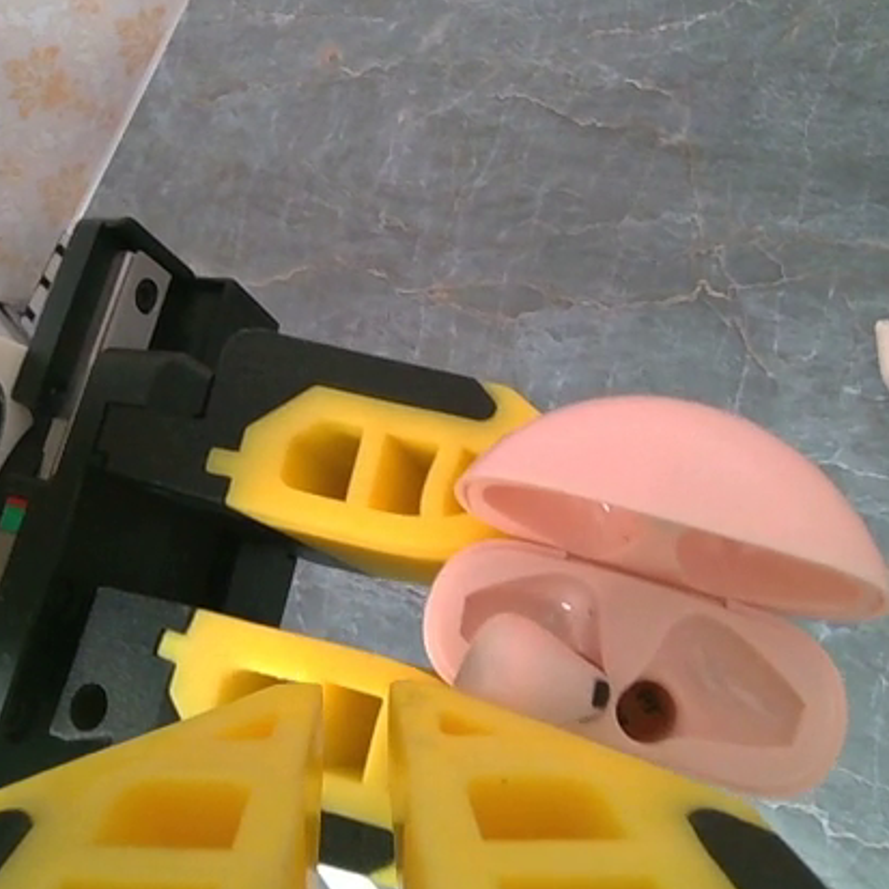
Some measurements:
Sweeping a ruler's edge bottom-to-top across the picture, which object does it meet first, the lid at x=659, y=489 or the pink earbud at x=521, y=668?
The pink earbud

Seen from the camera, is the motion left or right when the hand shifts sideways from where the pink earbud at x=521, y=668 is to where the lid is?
Right

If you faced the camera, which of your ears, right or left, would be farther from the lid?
Right

